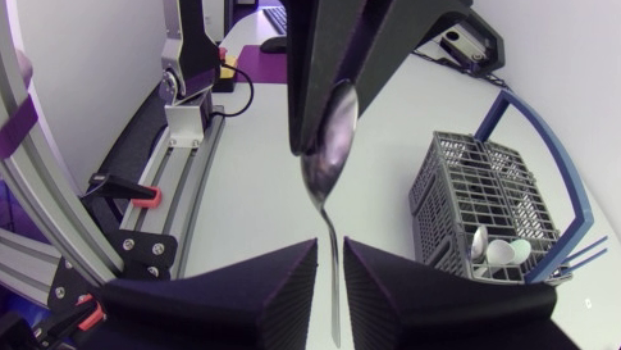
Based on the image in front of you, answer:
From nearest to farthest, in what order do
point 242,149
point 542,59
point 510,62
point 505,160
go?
point 505,160 < point 242,149 < point 542,59 < point 510,62

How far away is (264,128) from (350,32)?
0.455 meters

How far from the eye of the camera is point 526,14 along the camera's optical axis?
0.686 meters

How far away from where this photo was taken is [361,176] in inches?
17.90

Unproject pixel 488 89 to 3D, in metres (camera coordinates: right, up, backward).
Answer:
(0.589, 0.287, -0.810)

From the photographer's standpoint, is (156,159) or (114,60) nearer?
(156,159)

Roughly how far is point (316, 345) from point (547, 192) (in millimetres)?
556

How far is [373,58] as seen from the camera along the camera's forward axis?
0.080 metres

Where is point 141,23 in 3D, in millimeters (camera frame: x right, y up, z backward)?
(-1207, 1036, -1586)

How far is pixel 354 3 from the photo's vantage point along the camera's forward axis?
0.076 m

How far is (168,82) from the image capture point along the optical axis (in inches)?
14.23

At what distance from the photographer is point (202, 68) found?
0.373m

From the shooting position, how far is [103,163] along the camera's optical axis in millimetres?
1452

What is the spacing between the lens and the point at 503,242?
203 mm

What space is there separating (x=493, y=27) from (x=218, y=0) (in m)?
2.392

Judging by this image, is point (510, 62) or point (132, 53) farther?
point (132, 53)

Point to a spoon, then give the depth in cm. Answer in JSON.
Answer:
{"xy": [325, 145], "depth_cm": 7.9}

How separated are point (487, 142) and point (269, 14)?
1028 millimetres
